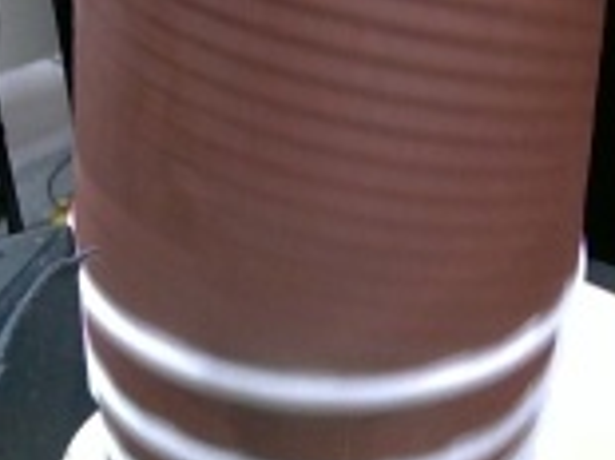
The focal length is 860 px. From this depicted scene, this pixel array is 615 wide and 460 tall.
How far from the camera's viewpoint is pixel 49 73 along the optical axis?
6.504 feet

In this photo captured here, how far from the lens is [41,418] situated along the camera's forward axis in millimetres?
86

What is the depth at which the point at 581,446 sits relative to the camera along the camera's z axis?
0.485m

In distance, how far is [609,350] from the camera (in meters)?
0.555

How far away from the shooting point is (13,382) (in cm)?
7.9

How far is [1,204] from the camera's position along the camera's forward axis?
1.188m

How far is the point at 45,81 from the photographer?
199.9cm

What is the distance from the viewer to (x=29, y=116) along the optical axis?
6.506ft

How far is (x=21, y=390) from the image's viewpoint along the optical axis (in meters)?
0.081
